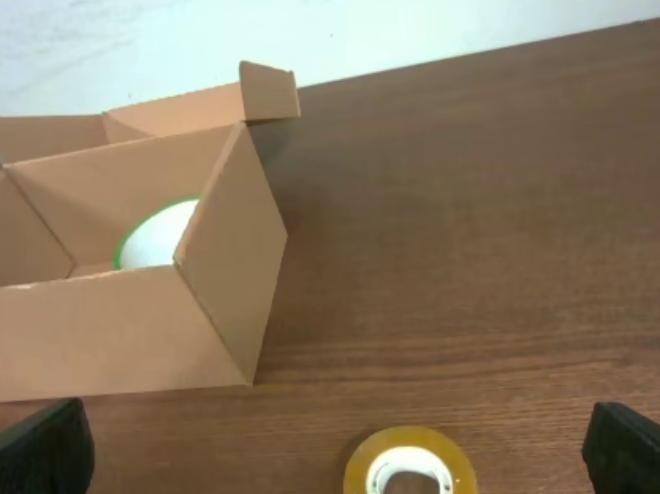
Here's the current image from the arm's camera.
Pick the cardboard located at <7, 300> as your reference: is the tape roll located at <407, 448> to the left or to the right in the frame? right
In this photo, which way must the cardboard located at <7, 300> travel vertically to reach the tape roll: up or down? down
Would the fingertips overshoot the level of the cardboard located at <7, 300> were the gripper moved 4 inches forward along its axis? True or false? false
